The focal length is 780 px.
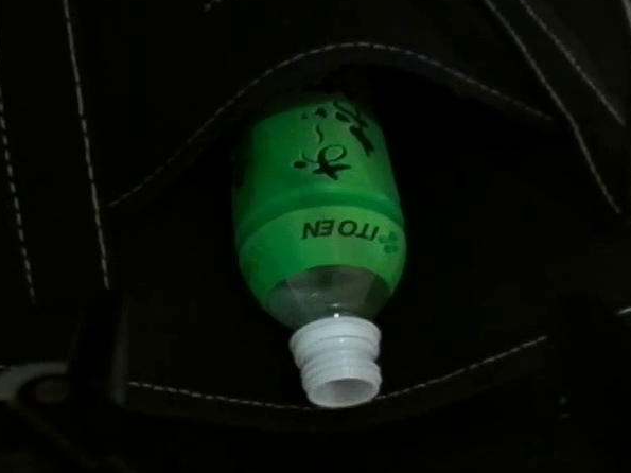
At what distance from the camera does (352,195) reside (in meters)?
0.290

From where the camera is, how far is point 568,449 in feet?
1.037

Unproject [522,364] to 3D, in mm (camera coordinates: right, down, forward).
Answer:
(68, 43, 277)

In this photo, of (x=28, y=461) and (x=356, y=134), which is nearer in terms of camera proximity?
(x=28, y=461)

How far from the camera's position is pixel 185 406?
26.2cm

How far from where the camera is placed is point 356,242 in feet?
0.933

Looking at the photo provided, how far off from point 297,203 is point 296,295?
0.034 m

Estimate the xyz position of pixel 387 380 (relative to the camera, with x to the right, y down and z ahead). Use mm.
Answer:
(25, 52, 292)

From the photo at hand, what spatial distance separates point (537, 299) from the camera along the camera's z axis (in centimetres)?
28.5

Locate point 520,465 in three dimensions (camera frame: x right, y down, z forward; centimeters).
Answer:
(7.6, 8.7, 31.4)

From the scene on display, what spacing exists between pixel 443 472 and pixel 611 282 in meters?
0.097

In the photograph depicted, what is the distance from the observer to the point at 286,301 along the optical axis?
0.284 m

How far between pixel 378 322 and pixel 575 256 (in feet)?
0.236

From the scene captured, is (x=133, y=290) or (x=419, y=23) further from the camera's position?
(x=419, y=23)

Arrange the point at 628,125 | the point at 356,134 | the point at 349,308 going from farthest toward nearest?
the point at 356,134 → the point at 349,308 → the point at 628,125

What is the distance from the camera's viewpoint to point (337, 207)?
28.7cm

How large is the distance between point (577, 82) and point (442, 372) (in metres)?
0.148

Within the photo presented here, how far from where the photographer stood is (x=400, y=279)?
303mm

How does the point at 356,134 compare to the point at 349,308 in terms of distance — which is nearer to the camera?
the point at 349,308

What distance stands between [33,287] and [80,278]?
0.055 ft

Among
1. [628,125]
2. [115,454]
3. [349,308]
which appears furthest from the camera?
[349,308]

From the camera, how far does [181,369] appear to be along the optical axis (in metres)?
0.271

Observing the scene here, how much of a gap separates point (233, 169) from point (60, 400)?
8.67 inches
